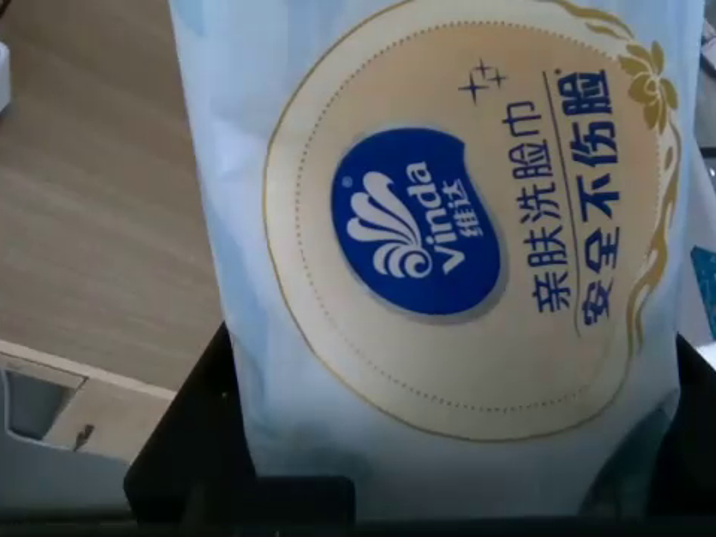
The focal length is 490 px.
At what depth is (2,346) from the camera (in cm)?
36.9

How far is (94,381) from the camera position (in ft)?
1.332

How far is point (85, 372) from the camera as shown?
0.401 metres

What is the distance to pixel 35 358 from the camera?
378 mm

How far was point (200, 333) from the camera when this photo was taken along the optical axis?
1.517 ft

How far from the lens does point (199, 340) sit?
0.459 m

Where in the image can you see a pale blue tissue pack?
(446, 223)
